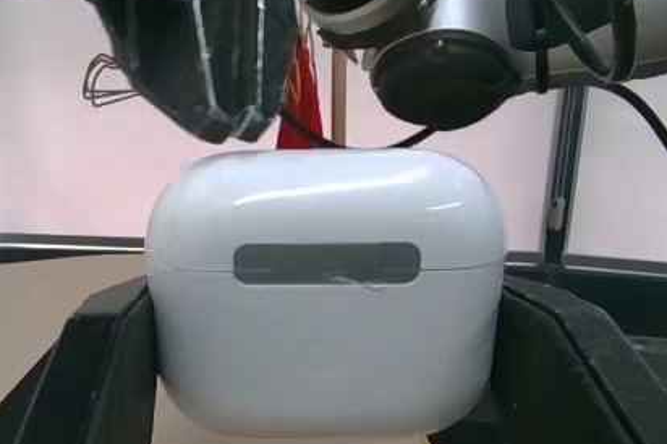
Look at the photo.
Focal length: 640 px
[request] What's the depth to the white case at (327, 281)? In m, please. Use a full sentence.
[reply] The white case at (327, 281) is at a depth of 0.086 meters.
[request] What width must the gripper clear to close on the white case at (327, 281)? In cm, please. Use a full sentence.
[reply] The true width of the white case at (327, 281) is 4.8 centimeters.
